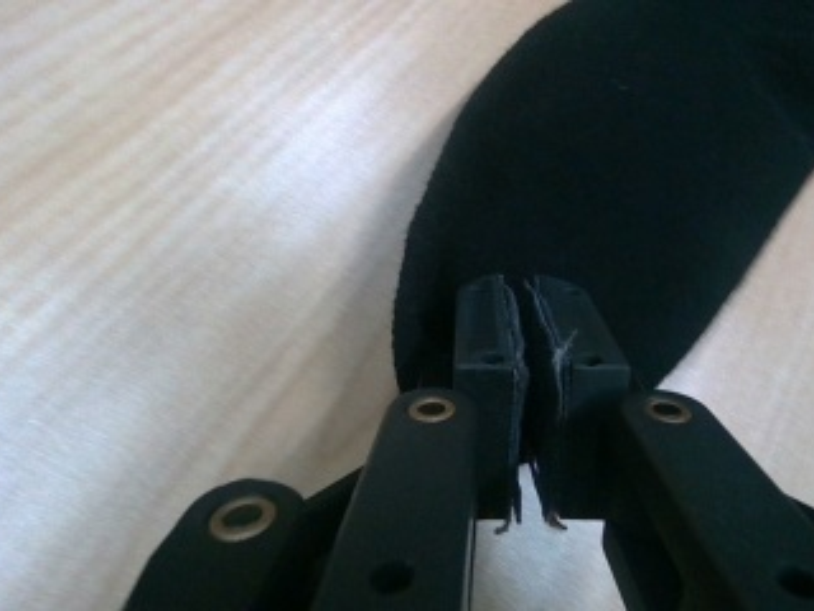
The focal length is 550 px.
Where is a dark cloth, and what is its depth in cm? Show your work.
Pixel: (639, 154)
Endpoints: (491, 75), (734, 283)
Size in the image = sqrt((734 - 491)^2 + (283 - 75)^2) = 320 px
Physical size: about 7.8 cm
Distance from the camera = focal length * physical size / size in the image = 550 * 7.8 / 320 = 13.4 cm
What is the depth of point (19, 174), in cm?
10.7
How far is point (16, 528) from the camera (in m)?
0.09
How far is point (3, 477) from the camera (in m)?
0.09
